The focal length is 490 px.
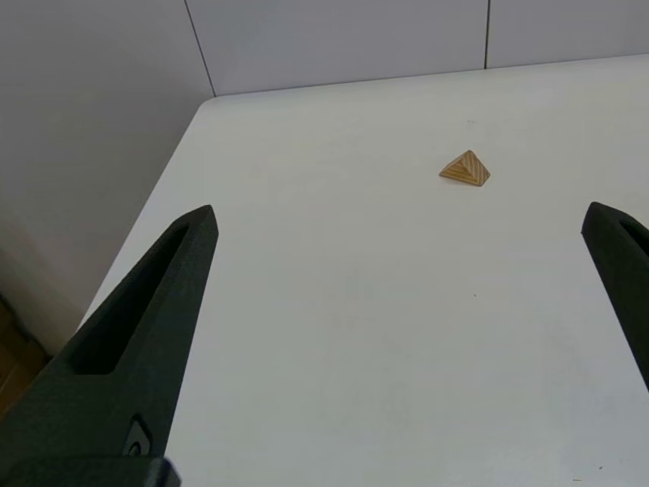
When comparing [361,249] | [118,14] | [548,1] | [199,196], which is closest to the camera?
[361,249]

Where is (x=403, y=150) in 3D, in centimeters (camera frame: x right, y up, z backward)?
(9.1, 10.6, -54.8)

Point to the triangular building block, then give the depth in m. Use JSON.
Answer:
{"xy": [465, 169], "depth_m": 0.481}

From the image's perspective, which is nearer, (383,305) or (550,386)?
(550,386)

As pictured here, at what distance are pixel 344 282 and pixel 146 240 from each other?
0.209m

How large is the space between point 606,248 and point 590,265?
0.307 meters

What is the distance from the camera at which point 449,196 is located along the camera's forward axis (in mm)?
472

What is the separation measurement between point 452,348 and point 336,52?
491 mm

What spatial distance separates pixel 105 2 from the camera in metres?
0.664

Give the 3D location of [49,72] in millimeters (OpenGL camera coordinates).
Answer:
(-394, 246, -739)

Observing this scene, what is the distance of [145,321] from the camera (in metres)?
0.087

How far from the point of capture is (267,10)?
65.4 cm

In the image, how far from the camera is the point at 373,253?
0.428 metres

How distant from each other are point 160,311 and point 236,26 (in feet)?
2.177

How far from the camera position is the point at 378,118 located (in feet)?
2.012

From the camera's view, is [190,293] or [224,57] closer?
[190,293]

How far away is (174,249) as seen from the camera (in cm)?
10.7

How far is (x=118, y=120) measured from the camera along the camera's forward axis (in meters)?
0.781
